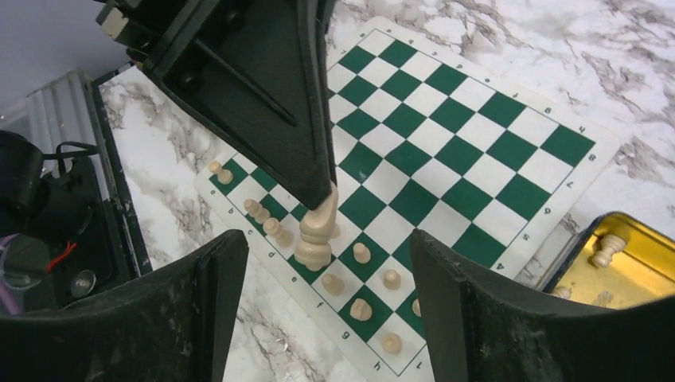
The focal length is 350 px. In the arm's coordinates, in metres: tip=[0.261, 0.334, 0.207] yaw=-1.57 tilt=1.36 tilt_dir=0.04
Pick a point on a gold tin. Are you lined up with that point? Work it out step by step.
Gold tin: at (617, 286)
Going straight down, the gripper lands at: (328, 239)
Error right in the picture ≈ 0.203 m
Error up in the picture ≈ 0.008 m, ignoring height (the point only appears below the landing spot because of the viewpoint)
Picture right, in the arm's axes = (cos(yaw), sin(yaw)) = (cos(-1.57), sin(-1.57)) = (0.001, -1.000)
Picture up, in the arm's axes = (-sin(yaw), cos(yaw)) = (1.000, 0.001)
Move = error right · picture right + error up · picture up = 0.203 · (0.001, -1.000) + 0.008 · (1.000, 0.001) = (0.008, -0.203) m
Goal = tip + move = (0.261, 0.334) + (0.008, -0.203) = (0.269, 0.131) m
Distance to move = √(0.008² + (-0.203)²) = 0.203 m
Lined up (within 0.02 m)? 0.203 ≥ 0.02, so no
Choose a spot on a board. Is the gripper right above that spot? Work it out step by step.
Board: at (470, 135)
Going straight down, the gripper lands at: (328, 239)
Error right in the picture ≈ 0.114 m
Error up in the picture ≈ 0.172 m
Picture right, in the arm's axes = (cos(yaw), sin(yaw)) = (cos(-1.57), sin(-1.57)) = (0.001, -1.000)
Picture up, in the arm's axes = (-sin(yaw), cos(yaw)) = (1.000, 0.001)
Move = error right · picture right + error up · picture up = 0.114 · (0.001, -1.000) + 0.172 · (1.000, 0.001) = (0.172, -0.114) m
Goal = tip + move = (0.261, 0.334) + (0.172, -0.114) = (0.433, 0.220) m
Distance to move = √(0.172² + (-0.114)²) = 0.206 m
Lined up (within 0.02 m)? 0.206 ≥ 0.02, so no
